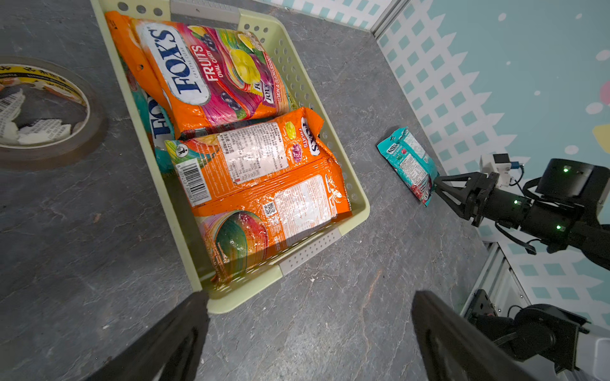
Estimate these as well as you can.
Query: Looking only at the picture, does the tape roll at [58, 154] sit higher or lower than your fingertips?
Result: higher
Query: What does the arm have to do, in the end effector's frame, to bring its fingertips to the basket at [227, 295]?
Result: left 0.061 metres, down 0.056 metres, forward 0.047 metres
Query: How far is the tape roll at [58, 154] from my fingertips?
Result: ~0.252 metres
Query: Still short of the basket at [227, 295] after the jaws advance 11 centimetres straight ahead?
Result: no
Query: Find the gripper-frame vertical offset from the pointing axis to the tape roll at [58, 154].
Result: up 0.025 metres
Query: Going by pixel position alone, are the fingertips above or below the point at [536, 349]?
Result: above
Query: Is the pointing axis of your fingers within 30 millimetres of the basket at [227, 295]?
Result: no
